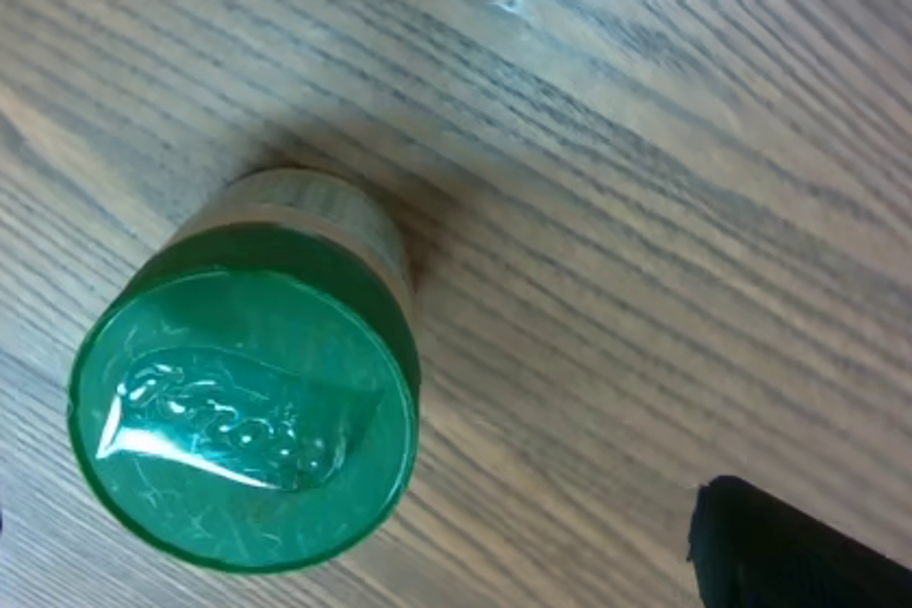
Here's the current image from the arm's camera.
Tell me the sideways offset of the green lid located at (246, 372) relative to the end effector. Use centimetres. left by 1.9 centimetres
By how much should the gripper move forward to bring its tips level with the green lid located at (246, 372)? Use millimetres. 29 millimetres
